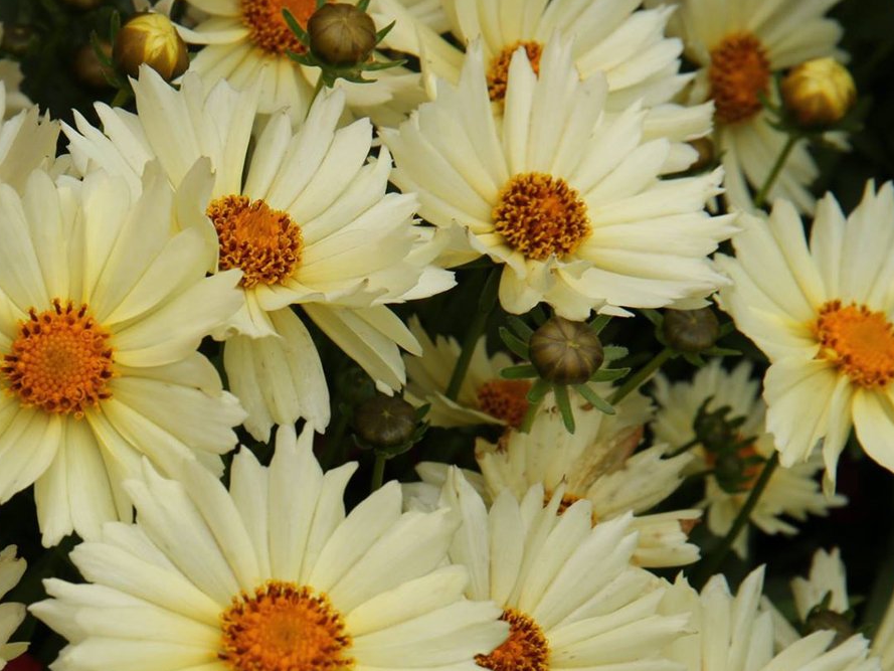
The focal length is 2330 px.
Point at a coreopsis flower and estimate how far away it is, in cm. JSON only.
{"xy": [278, 636], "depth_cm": 24.6}
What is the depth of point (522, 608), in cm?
27.2
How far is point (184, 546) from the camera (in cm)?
24.7
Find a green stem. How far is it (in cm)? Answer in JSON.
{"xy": [776, 169], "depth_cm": 34.4}
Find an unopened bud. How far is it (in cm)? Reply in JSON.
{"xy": [819, 92], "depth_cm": 32.9}
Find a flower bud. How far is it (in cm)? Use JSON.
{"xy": [150, 46], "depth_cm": 28.3}
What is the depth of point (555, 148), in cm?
29.7
